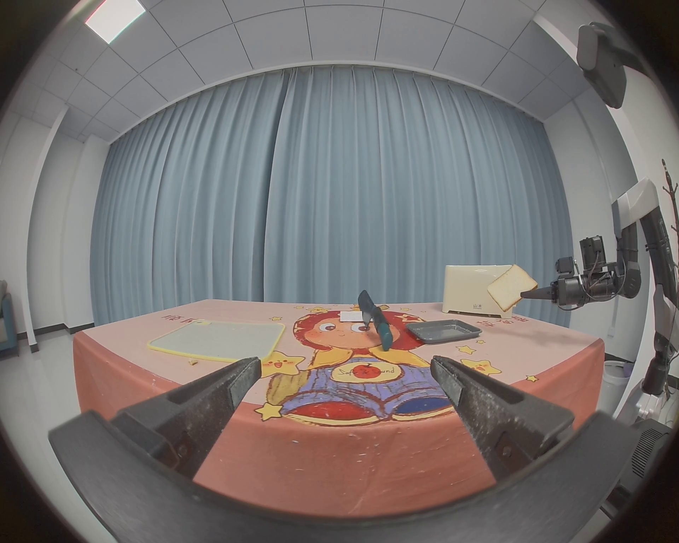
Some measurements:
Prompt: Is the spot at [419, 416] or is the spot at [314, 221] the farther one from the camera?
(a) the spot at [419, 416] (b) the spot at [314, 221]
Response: b

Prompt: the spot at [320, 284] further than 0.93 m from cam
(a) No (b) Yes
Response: b

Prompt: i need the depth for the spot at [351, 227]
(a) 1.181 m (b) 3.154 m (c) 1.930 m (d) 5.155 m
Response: a

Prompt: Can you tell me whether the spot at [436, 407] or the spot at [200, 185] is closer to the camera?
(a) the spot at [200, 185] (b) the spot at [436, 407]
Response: b

